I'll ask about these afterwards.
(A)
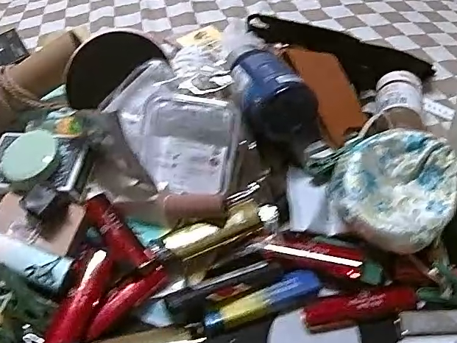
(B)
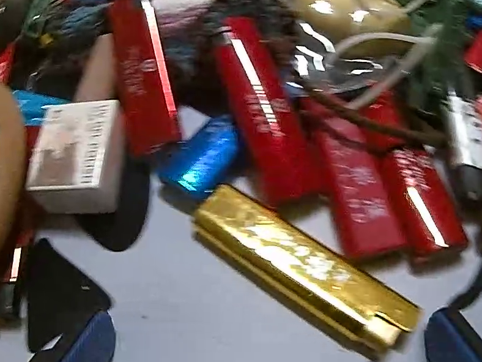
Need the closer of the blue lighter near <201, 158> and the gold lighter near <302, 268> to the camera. gold lighter
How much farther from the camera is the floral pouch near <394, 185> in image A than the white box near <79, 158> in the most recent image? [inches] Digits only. 8.0
